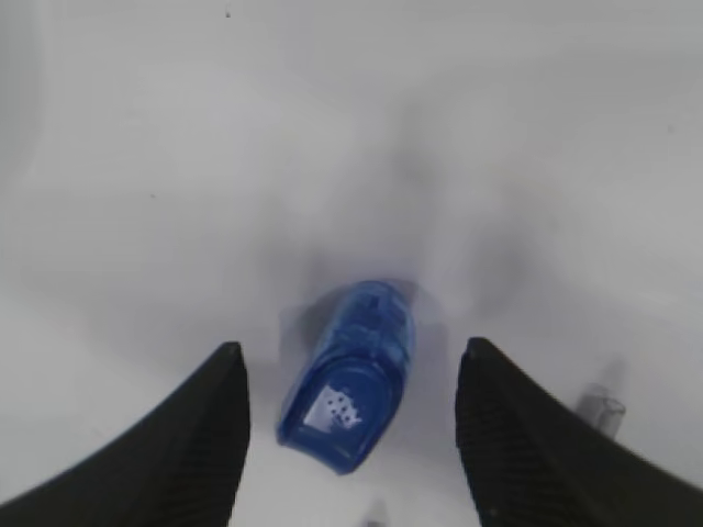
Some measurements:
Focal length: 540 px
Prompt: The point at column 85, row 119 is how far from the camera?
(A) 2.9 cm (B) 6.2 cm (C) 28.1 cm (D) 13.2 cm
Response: D

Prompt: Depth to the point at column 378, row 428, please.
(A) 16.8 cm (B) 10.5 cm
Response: B

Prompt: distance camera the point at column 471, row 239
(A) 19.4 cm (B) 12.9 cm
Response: B

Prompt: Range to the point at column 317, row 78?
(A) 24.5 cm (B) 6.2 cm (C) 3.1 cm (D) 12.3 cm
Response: D

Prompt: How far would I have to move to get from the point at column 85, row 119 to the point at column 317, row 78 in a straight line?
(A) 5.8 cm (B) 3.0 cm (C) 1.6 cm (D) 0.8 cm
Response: A

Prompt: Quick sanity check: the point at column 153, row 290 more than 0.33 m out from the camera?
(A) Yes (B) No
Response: B

